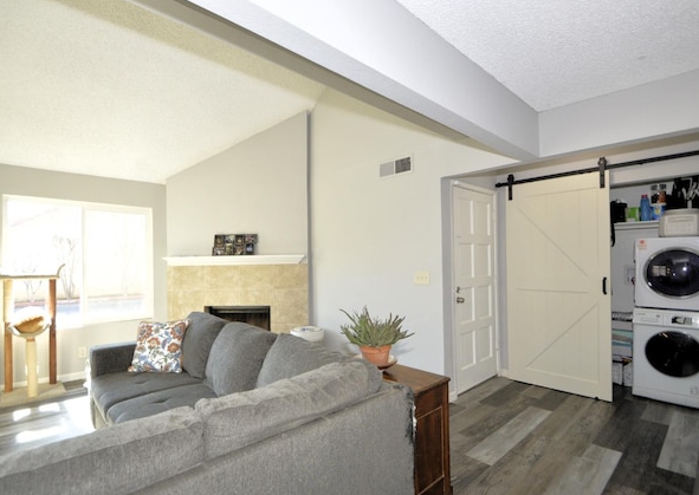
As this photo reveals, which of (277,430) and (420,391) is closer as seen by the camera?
(277,430)

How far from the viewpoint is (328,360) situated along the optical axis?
1.81 metres

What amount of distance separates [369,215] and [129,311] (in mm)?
3381

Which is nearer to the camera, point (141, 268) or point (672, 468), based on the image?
point (672, 468)

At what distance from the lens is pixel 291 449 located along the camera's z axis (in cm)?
123

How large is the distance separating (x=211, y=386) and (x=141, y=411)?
490 millimetres

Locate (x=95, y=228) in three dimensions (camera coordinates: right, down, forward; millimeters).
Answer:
(-3120, -229, 4607)

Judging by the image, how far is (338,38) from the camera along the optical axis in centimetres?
129

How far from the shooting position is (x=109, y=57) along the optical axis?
2731 millimetres

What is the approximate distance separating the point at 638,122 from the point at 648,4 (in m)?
0.95

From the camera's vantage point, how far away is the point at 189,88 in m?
3.36

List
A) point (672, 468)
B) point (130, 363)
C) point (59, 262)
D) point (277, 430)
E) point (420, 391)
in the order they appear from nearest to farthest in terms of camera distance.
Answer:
point (277, 430)
point (420, 391)
point (672, 468)
point (130, 363)
point (59, 262)

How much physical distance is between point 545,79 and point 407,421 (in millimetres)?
2121

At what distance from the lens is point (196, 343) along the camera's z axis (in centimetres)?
290

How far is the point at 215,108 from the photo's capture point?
3.82m

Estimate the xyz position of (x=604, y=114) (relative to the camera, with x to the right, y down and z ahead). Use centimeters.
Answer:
(168, -88, 244)

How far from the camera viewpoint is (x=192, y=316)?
3.29 metres

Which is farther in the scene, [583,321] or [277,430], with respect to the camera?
[583,321]

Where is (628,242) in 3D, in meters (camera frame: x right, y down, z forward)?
(2.94, -0.05, 3.87)

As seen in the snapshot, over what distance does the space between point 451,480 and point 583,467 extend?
85 centimetres

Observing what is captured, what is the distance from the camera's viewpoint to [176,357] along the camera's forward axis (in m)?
2.95

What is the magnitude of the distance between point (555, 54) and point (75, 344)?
5.35 metres

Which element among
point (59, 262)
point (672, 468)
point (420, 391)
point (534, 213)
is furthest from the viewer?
point (59, 262)
